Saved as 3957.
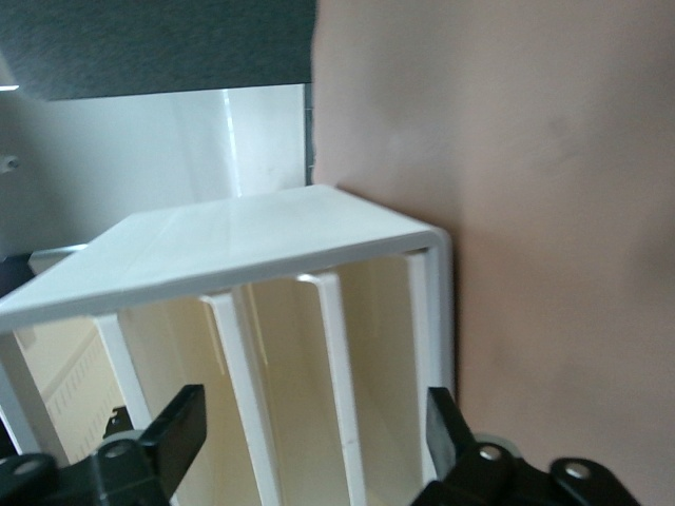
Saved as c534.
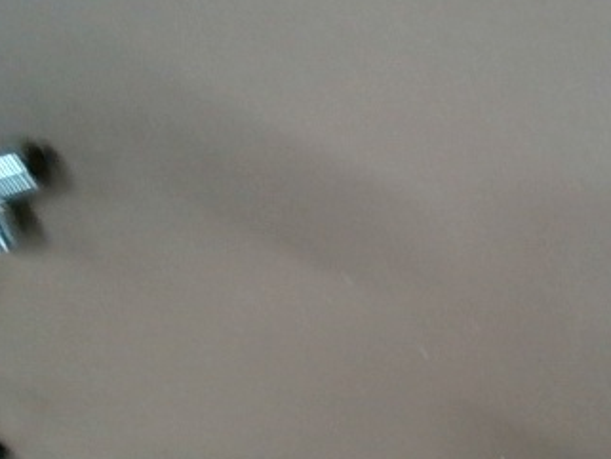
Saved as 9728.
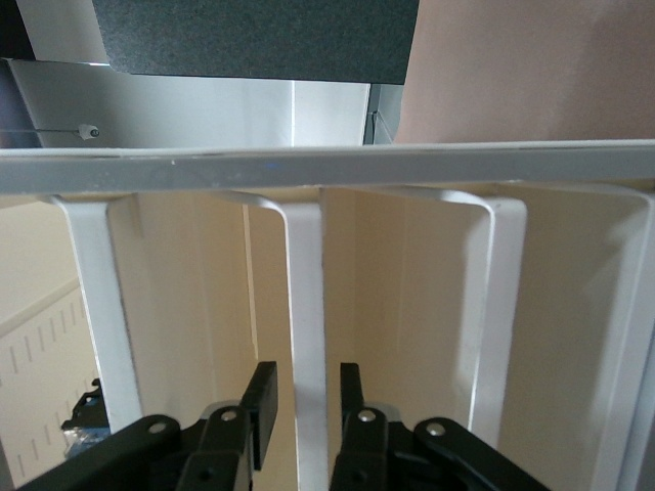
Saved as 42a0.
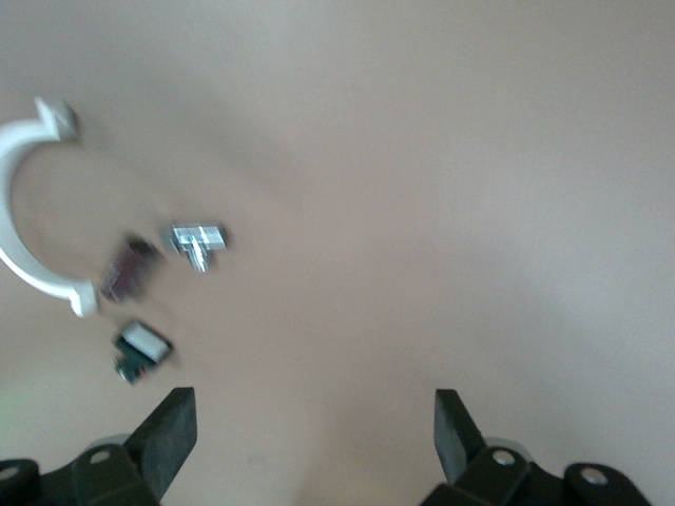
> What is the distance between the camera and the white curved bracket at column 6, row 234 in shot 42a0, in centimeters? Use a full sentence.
Seen from the camera, the white curved bracket at column 6, row 234 in shot 42a0 lies at a depth of 40.2 cm.
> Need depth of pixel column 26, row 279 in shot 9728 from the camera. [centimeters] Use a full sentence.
The camera depth at pixel column 26, row 279 in shot 9728 is 17.3 cm.
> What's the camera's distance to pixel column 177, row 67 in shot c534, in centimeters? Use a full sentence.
The image puts pixel column 177, row 67 in shot c534 at a depth of 28.5 cm.
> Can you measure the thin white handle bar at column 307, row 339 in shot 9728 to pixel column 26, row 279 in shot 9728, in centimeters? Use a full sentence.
The real-world distance between the thin white handle bar at column 307, row 339 in shot 9728 and pixel column 26, row 279 in shot 9728 is approximately 13.6 cm.
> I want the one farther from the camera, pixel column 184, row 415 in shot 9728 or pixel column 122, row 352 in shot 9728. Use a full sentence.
Of the two, pixel column 184, row 415 in shot 9728 and pixel column 122, row 352 in shot 9728, the farther is pixel column 184, row 415 in shot 9728.
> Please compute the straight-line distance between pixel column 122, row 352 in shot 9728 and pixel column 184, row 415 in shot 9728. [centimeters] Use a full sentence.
The straight-line distance between pixel column 122, row 352 in shot 9728 and pixel column 184, row 415 in shot 9728 is 5.9 cm.
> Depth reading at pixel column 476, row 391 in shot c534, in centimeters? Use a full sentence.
In camera coordinates, pixel column 476, row 391 in shot c534 has a depth of 29.1 cm.
